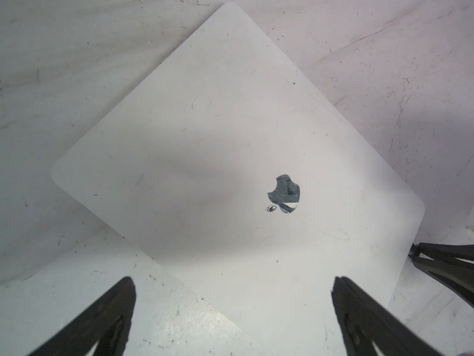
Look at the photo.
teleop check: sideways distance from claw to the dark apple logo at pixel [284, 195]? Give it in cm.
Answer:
Maybe 4.3 centimeters right.
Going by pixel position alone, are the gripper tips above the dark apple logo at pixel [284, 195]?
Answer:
No.
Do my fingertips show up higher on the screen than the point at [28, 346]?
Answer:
Yes.
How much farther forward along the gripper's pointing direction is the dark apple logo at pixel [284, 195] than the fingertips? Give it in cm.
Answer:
Roughly 9.4 centimeters.
